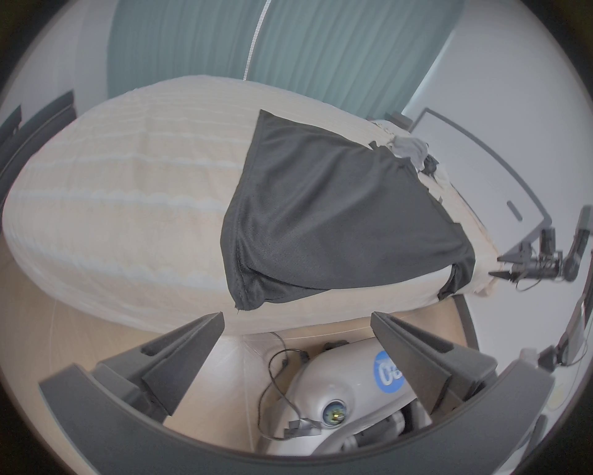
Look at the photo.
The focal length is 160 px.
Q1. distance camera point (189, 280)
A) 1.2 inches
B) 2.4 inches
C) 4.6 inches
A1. C

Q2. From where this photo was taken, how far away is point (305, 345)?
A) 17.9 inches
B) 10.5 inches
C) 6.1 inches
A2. A

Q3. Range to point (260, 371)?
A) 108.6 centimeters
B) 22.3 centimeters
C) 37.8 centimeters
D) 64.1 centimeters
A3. C

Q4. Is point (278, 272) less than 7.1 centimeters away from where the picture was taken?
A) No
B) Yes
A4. A

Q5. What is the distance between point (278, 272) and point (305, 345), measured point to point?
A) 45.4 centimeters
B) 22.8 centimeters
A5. A

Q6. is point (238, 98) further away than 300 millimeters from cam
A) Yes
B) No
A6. A

